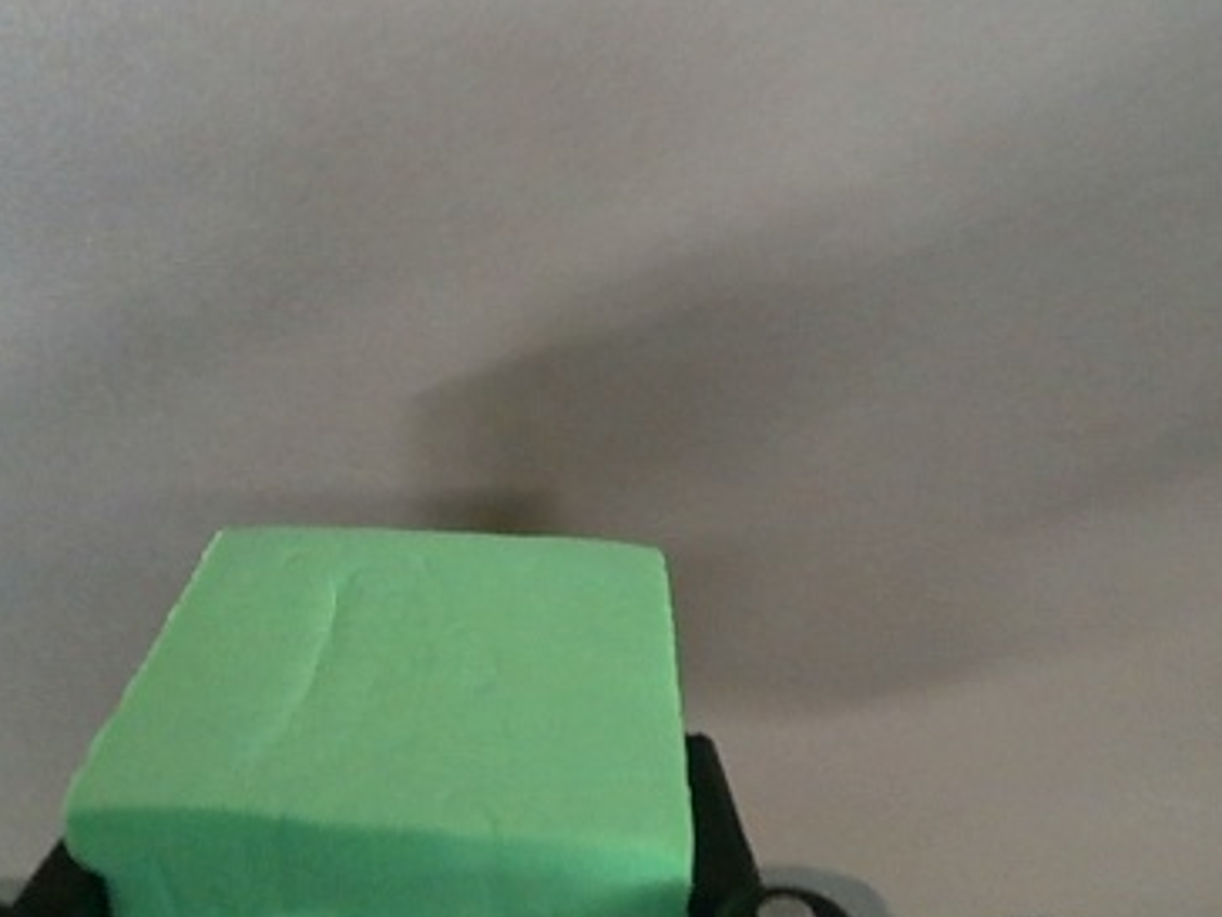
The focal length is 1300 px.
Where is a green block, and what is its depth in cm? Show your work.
Location: (381, 804)
Edges: (68, 822), (689, 822)
Span in the image = 689 - 68 = 621 px
Actual span ~ 5.7 cm
Distance from the camera = focal length * actual span / span in the image = 1300 * 5.7 / 621 = 11.9 cm
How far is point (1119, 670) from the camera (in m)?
0.220
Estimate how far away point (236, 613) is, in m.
0.149
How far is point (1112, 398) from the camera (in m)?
0.204
